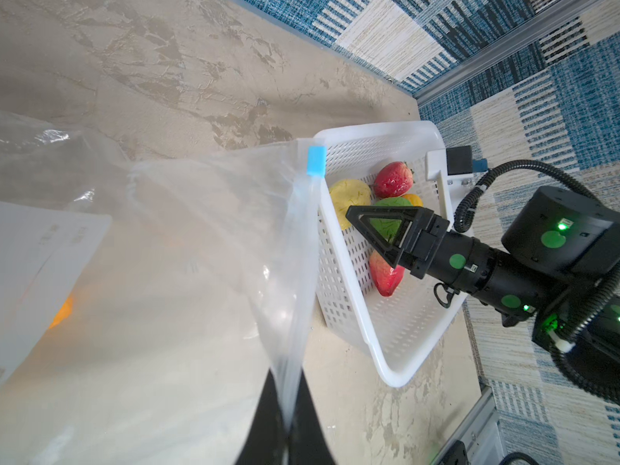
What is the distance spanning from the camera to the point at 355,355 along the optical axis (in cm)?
39.6

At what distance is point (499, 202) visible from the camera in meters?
0.657

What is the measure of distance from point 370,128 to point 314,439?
1.069 ft

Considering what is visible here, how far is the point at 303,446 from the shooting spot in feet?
0.210

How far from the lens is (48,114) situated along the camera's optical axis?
7.91 inches

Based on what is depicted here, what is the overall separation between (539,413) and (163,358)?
31.55 inches

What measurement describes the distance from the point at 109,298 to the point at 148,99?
0.192m

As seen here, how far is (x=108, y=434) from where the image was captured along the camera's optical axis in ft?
0.648

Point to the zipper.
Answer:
[316, 162]

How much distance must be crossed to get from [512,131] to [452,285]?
1.714 feet

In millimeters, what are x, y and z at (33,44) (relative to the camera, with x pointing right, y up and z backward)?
(-242, 154, -201)

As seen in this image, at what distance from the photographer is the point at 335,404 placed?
1.169 feet

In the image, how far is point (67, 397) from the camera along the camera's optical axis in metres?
0.184

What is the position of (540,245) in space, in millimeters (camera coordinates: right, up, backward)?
(206, -11, -255)

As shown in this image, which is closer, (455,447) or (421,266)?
(421,266)

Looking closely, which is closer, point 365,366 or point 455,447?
point 365,366

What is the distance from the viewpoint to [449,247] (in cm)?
29.4

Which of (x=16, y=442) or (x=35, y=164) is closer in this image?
(x=16, y=442)
